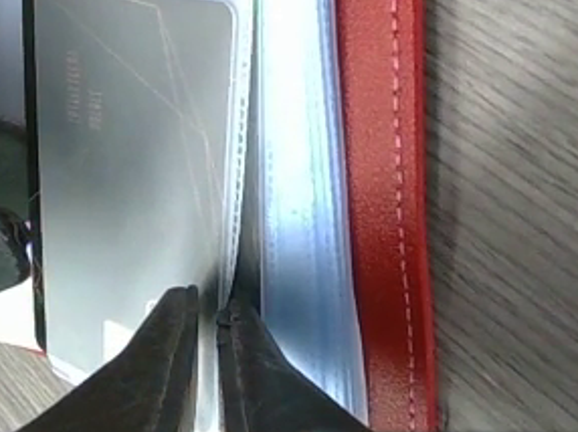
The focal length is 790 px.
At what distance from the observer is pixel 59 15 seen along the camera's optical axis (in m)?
0.154

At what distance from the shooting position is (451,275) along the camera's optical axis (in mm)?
132

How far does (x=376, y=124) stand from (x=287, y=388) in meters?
0.048

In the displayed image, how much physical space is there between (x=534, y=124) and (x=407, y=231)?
25mm

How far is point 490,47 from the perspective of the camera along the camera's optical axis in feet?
0.393

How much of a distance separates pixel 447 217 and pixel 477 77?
23 millimetres

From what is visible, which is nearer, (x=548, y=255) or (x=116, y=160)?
(x=548, y=255)

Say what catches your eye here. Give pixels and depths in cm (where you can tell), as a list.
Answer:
- clear sleeve (298, 217)
- red cover (395, 136): 12.5 cm
- card (132, 217): 15.5 cm

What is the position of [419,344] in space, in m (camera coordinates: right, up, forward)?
(0.021, -0.021, 0.131)

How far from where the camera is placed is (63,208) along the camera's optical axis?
0.166 meters

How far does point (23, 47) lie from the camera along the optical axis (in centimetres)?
16.2

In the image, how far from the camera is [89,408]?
0.087 meters

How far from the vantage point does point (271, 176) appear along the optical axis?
13.5cm

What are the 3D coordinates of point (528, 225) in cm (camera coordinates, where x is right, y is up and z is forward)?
(3.6, -0.1, 12.2)

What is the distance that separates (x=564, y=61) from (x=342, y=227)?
4.2 centimetres

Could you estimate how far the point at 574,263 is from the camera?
12.0 cm

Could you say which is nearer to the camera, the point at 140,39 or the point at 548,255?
the point at 548,255
